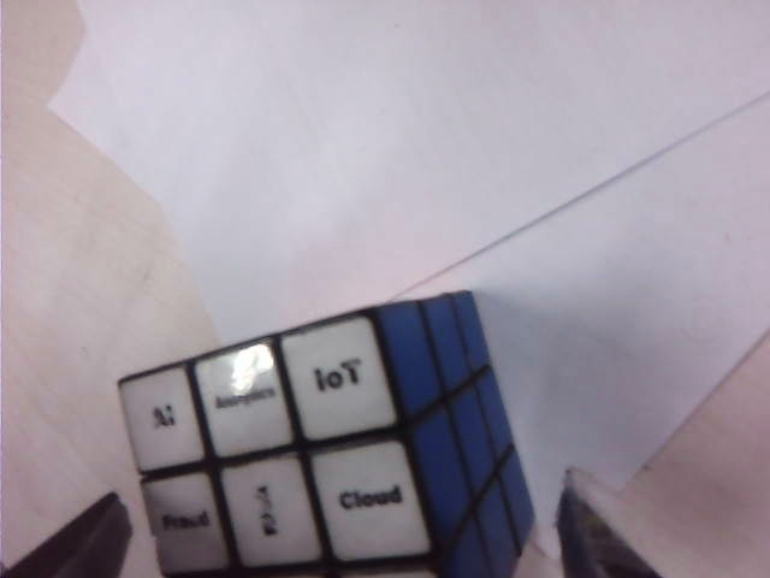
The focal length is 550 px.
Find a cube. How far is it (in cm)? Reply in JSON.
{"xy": [326, 463], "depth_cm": 8.6}
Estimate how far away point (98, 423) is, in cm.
19.3
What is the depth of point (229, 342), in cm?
16.8
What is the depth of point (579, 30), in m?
0.124
